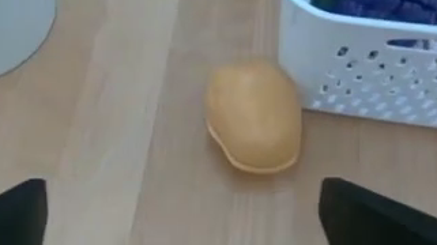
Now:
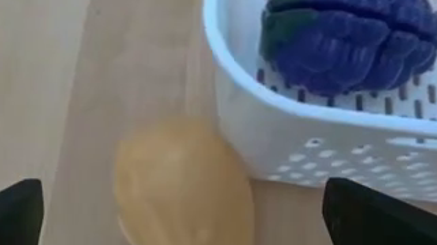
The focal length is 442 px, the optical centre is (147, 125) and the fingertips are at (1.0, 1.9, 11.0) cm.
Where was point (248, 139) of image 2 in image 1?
[301, 61]
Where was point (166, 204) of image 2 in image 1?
[241, 107]
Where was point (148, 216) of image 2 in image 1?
[229, 117]
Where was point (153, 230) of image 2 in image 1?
[232, 124]
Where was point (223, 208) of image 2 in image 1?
[281, 113]
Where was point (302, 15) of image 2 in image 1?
out of view
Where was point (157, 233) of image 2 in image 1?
[235, 126]
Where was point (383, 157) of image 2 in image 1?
[393, 66]
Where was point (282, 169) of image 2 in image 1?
[322, 91]
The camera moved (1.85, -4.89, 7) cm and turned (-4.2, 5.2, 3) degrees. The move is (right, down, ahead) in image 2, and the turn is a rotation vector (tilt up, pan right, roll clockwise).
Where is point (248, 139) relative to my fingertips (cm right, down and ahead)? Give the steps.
Match in image 1: (301, 61)
Lens distortion: small
With the camera's turn undone = (301, 61) rotated by (4.2, -5.2, -3) degrees = (255, 23)
Shift in y = 23 − 139 = -116 px
Pixels from centre = 23 − 125 = -102 px
Depth = (focal length × move down − pixels from centre × move ahead) ÷ shift = (442 × (-4.89) − (-102) × 7) ÷ (-116) = (-2161.38 − (-714)) ÷ (-116) = -1447.38 ÷ (-116) = 12.5 cm
Right of the camera = (x − centre x) × depth ÷ focal length = (248 − 147) × 12.5 ÷ 442 = 2.9 cm
Down from the camera = (y − centre y) × depth ÷ focal length = (139 − 125) × 12.5 ÷ 442 = 0.4 cm
From the fingertips = (right, down, depth) − fingertips = (2.9, 0.4, 12.5) − (1.0, 1.9, 11.0) = (1.9, -1.5, 1.5) cm
If I closed now, would that point be between the fingertips? no
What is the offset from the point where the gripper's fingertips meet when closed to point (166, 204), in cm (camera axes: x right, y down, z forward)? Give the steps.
Match in image 1: (241, 107)
Lens distortion: small
With the camera's turn undone = (241, 107) rotated by (4.2, -5.2, -3) degrees = (198, 71)
Shift in y = 71 − 204 = -133 px
Pixels from centre = 71 − 125 = -54 px
Depth = (focal length × move down − pixels from centre × move ahead) ÷ shift = (442 × (-4.89) − (-54) × 7) ÷ (-133) = (-2161.38 − (-378)) ÷ (-133) = -1783.38 ÷ (-133) = 13.4 cm
Right of the camera = (x − centre x) × depth ÷ focal length = (166 − 147) × 13.4 ÷ 442 = 0.6 cm
Down from the camera = (y − centre y) × depth ÷ focal length = (204 − 125) × 13.4 ÷ 442 = 2.4 cm
From the fingertips = (right, down, depth) − fingertips = (0.6, 2.4, 13.4) − (1.0, 1.9, 11.0) = (-0.4, 0.5, 2.4) cm
If I closed now, would that point be between the fingertips? no
